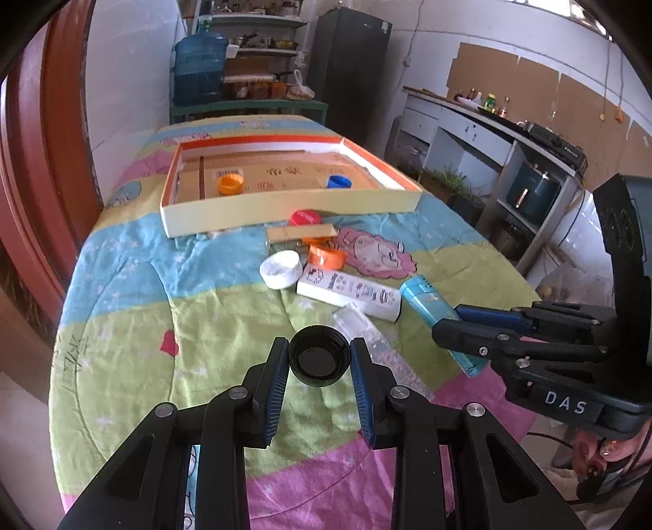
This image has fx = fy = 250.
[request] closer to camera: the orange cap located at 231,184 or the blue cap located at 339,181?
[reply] The orange cap is closer.
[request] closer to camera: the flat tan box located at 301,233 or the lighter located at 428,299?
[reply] The lighter is closer.
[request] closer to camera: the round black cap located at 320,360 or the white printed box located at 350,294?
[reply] The round black cap is closer.
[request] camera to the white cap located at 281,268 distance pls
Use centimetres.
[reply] The depth is 18.2 centimetres.
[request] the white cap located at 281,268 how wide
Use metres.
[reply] It's about 0.031 metres across.
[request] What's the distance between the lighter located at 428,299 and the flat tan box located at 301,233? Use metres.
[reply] They're about 0.115 metres apart.
